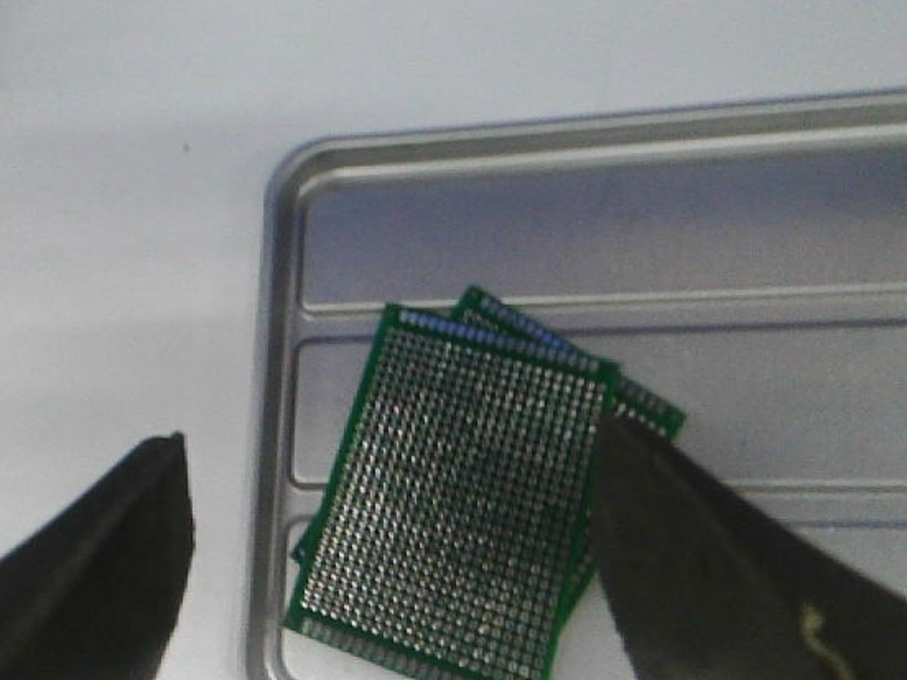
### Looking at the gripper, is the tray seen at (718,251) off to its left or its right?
right

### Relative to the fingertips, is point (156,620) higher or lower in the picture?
lower

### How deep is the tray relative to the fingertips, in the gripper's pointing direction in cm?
9.6 centimetres

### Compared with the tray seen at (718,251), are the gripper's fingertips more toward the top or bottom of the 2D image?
bottom

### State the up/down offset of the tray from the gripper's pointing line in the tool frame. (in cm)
0.2 centimetres up

